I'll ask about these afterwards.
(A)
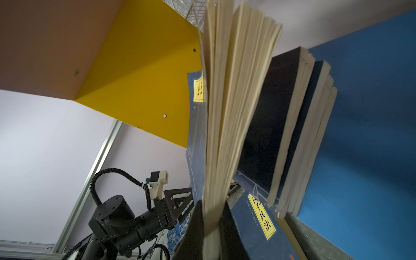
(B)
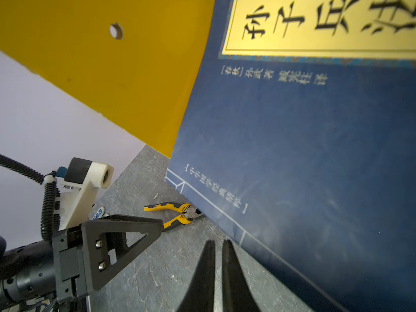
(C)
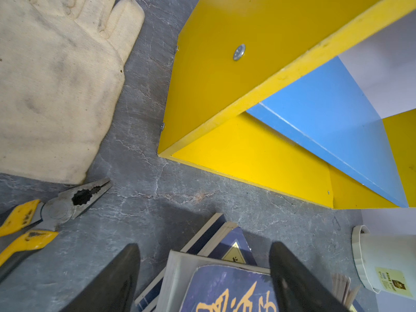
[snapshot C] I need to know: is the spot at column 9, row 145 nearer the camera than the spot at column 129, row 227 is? Yep
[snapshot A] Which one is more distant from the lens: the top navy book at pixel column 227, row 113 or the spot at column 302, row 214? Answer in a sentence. The farther one is the spot at column 302, row 214.
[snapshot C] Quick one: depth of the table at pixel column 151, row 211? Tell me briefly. 197 millimeters or so.
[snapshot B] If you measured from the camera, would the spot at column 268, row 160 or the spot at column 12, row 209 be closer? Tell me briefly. the spot at column 268, row 160
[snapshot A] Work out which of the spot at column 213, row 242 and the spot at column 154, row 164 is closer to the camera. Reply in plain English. The spot at column 213, row 242, by the look of it.
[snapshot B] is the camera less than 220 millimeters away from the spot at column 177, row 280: Nope
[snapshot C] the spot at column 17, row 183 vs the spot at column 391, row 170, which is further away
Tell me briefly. Farther: the spot at column 391, row 170
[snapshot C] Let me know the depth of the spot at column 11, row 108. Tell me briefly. Maybe 139 millimeters.
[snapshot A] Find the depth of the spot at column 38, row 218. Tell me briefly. Somewhere near 559 millimeters.
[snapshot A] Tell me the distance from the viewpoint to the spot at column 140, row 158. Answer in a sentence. That's 638 millimeters.
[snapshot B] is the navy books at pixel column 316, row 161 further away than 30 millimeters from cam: Yep
